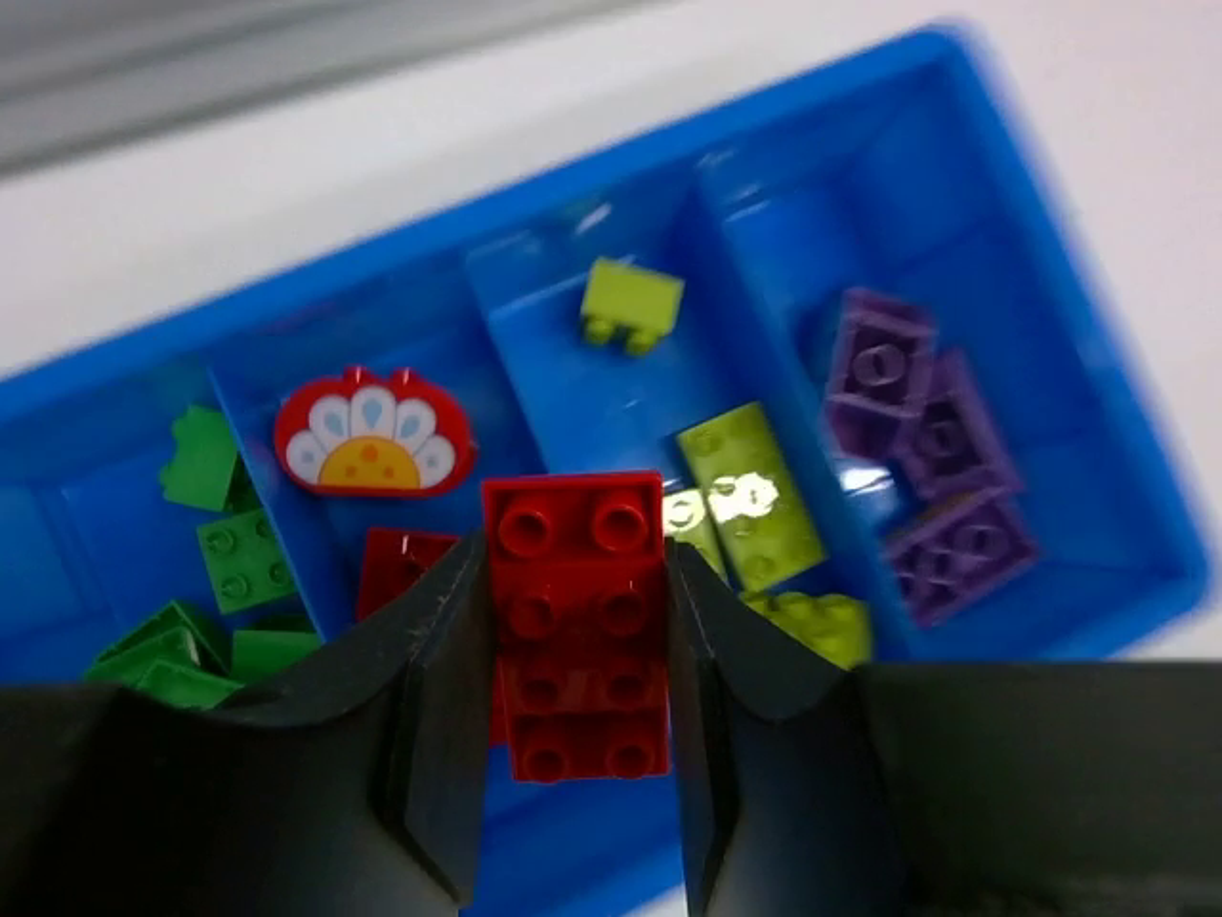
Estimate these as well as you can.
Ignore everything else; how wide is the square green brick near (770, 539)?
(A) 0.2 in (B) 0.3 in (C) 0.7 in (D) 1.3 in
(D) 1.3 in
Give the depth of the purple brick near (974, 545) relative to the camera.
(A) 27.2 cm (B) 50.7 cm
(A) 27.2 cm
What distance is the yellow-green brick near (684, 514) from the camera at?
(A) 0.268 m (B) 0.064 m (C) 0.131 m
(A) 0.268 m
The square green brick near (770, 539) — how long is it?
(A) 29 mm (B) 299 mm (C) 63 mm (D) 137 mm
(C) 63 mm
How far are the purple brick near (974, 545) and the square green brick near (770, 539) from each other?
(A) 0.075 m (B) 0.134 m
(A) 0.075 m
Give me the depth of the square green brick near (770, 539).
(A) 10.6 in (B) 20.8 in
(A) 10.6 in
